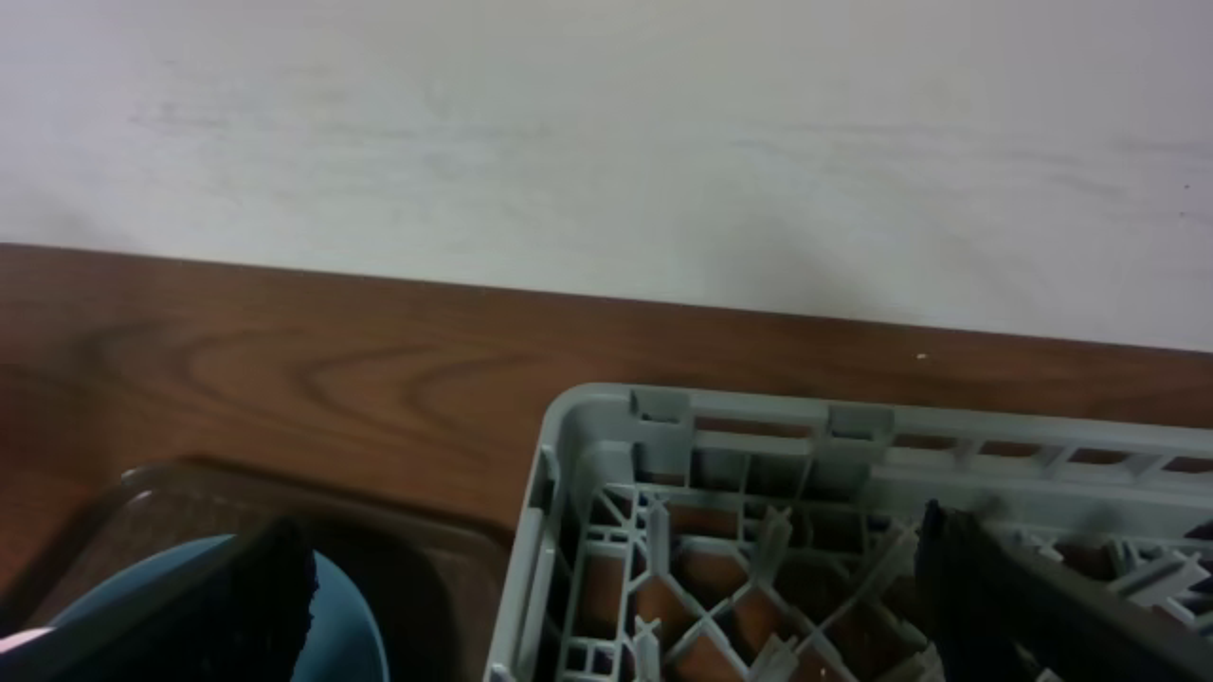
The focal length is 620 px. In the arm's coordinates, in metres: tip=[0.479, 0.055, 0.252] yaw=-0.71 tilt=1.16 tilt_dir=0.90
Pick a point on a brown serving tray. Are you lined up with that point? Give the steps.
Brown serving tray: pixel (423, 561)
Where the gripper would land, going straight down: below the picture
Offset right in the picture ~ -0.128 m
Offset up in the picture ~ 0.105 m
Picture right, in the arm's axes = (cos(yaw), sin(yaw)) = (cos(-0.71), sin(-0.71)) = (0.758, -0.652)
Picture up, in the arm's axes = (-sin(yaw), cos(yaw)) = (0.652, 0.758)
Move = offset right * picture right + offset up * picture up = -0.128 * (0.758, -0.652) + 0.105 * (0.652, 0.758) = (-0.029, 0.163) m
New position = tip + move = (0.479, 0.055) + (-0.029, 0.163) = (0.450, 0.218) m
Length of the move = sqrt((-0.029)**2 + 0.163**2) = 0.166 m
Lined up (within 0.02 m)? 0.166 >= 0.02, so no
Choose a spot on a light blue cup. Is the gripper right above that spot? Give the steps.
Light blue cup: pixel (343, 654)
Where the gripper would land, going straight down: below the picture
Offset right in the picture ~ -0.156 m
Offset up in the picture ~ 0.052 m
Picture right, in the arm's axes = (cos(yaw), sin(yaw)) = (cos(-0.71), sin(-0.71)) = (0.758, -0.652)
Picture up, in the arm's axes = (-sin(yaw), cos(yaw)) = (0.652, 0.758)
Move = offset right * picture right + offset up * picture up = -0.156 * (0.758, -0.652) + 0.052 * (0.652, 0.758) = (-0.084, 0.141) m
New position = tip + move = (0.479, 0.055) + (-0.084, 0.141) = (0.395, 0.196) m
Length of the move = sqrt((-0.084)**2 + 0.141**2) = 0.164 m
Lined up (within 0.02 m)? 0.164 >= 0.02, so no
